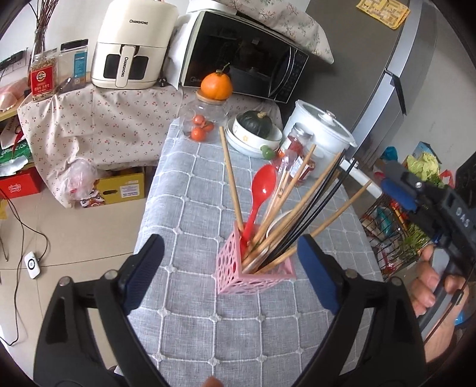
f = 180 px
[INFO] width across the squash located at x=256, y=123 (cm): 10
[INFO] lens-to-microwave distance (cm): 50
